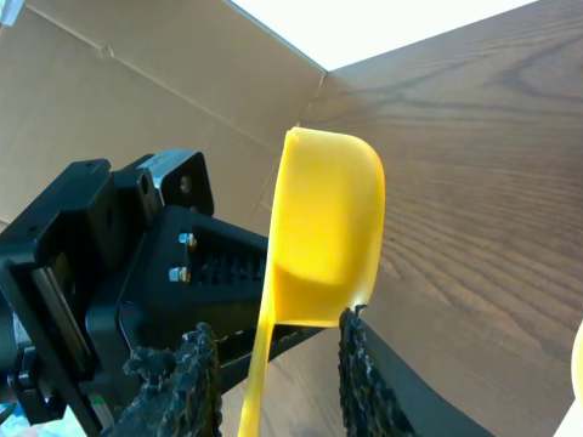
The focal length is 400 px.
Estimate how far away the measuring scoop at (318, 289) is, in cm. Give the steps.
Actual span ≈ 3.1 cm
Edge pixels: (265, 281), (369, 297)
Apparent span = √((369 − 265)² + (297 − 281)²) = 105 px
Distance = focal length × actual span / apparent span = 400 × 3.1 / 105 = 11.8 cm
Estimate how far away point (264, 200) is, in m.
0.88
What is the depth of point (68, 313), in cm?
10.9
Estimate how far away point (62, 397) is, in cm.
12.1
